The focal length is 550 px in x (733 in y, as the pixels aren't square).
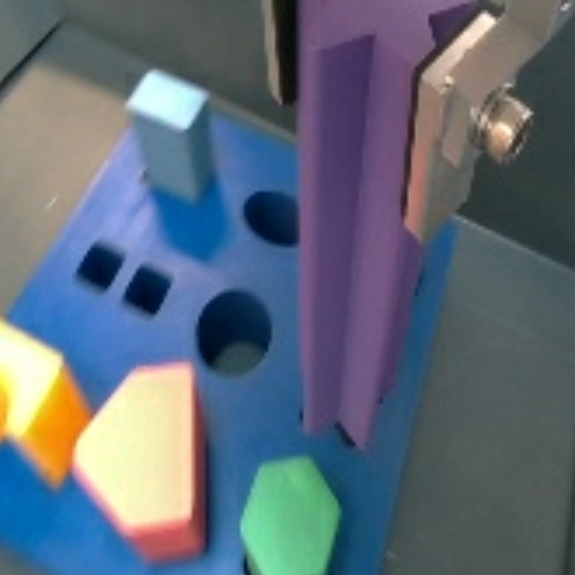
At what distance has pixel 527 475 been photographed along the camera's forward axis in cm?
33.1

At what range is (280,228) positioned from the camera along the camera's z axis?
1.254 feet

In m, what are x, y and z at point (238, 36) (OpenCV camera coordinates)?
(-0.039, -0.151, 0.430)

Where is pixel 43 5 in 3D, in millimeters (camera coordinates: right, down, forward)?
(-216, -189, 492)

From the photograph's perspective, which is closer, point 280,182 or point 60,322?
point 60,322

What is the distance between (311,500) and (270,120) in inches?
11.41

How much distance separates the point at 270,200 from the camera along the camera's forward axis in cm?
36.4

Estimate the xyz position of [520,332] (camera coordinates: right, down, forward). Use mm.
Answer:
(164, 24, 371)

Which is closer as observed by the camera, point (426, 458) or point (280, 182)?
point (426, 458)

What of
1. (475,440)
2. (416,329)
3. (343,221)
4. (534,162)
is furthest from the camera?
(534,162)

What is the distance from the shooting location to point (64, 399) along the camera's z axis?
266 mm

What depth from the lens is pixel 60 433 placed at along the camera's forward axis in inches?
10.70

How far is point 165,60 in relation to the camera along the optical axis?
18.69 inches

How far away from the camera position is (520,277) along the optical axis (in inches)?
15.34

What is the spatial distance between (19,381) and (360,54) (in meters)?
0.200

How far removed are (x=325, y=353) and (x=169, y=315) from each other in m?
0.152

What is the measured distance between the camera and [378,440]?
0.291m

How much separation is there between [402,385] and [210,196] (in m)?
0.152

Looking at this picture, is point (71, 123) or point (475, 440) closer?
point (475, 440)

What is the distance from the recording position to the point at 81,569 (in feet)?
0.881

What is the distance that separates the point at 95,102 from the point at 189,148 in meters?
0.179

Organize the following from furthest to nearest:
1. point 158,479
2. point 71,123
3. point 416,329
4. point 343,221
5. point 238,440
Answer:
point 71,123
point 416,329
point 238,440
point 158,479
point 343,221

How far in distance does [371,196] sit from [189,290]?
19.9cm
